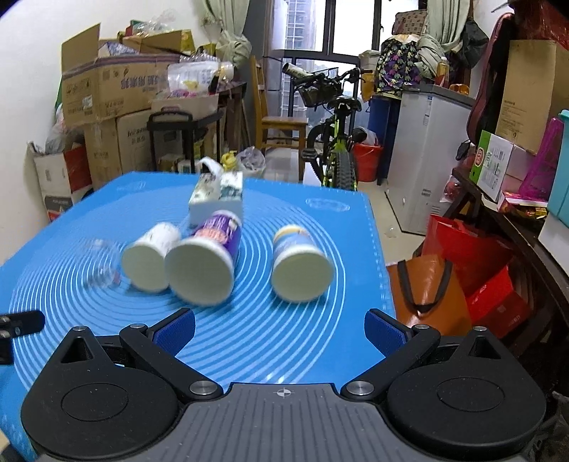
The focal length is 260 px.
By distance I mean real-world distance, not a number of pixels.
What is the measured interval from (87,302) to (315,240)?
34.7cm

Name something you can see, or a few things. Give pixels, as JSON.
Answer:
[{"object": "clear cup", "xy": [100, 263]}]

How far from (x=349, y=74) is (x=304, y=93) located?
274 mm

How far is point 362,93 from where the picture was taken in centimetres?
195.0

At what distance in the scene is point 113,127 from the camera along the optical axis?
2.353 ft

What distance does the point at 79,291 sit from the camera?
0.917 ft

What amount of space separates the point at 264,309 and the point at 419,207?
127.0cm

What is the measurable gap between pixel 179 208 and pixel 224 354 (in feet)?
1.116

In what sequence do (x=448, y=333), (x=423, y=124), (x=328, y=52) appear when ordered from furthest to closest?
(x=328, y=52)
(x=423, y=124)
(x=448, y=333)

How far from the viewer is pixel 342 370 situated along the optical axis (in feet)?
0.758

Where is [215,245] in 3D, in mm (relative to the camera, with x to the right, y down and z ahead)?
(-69, -4, 261)

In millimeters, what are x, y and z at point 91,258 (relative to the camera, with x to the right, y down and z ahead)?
(-306, 13, 340)

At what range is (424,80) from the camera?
136.1cm

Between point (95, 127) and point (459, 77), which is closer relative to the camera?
point (95, 127)

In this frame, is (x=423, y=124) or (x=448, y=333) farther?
(x=423, y=124)

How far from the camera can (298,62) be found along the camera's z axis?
2.396m

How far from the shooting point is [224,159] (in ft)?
5.104

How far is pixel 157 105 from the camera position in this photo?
0.749 meters
